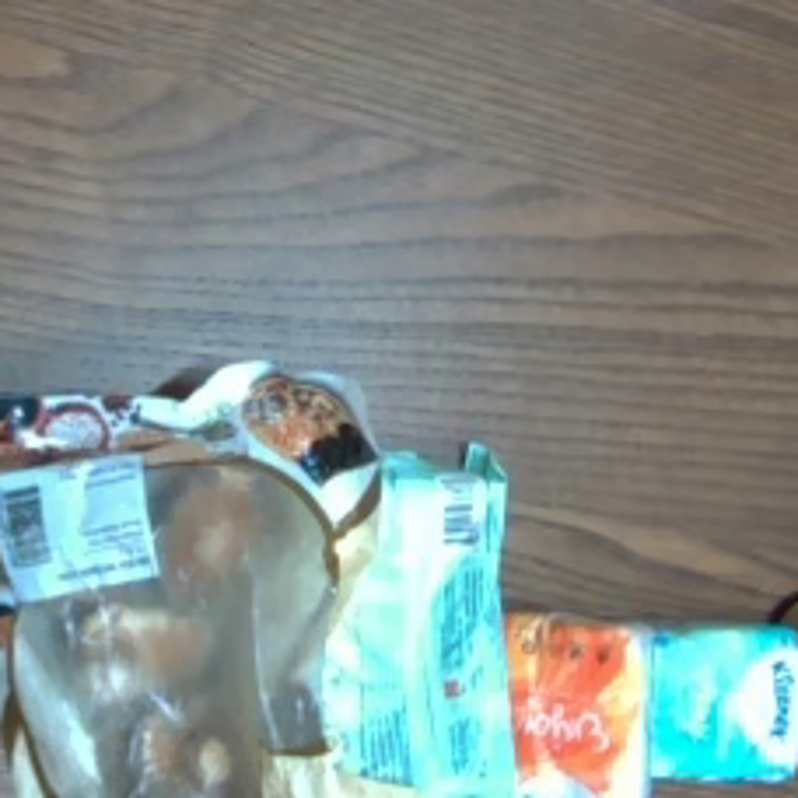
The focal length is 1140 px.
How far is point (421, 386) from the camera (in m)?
0.41
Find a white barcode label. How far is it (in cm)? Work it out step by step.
Position in the image: (75, 533)
Edge pixels: (62, 468), (80, 589)
Span in pixels = √((80 - 62)² + (589 - 468)²) = 122 px
Actual span ≈ 3.6 cm
Depth = focal length · actual span / span in pixels = 1140 · 3.6 / 122 = 33.6 cm
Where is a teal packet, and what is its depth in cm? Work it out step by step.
Position in the image: (726, 670)
Edge pixels: (728, 628), (728, 778)
Span in pixels = 778 - 628 = 150 px
Actual span ≈ 5.3 cm
Depth = focal length · actual span / span in pixels = 1140 · 5.3 / 150 = 40.3 cm
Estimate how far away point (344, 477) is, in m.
0.35
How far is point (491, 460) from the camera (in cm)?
39.7
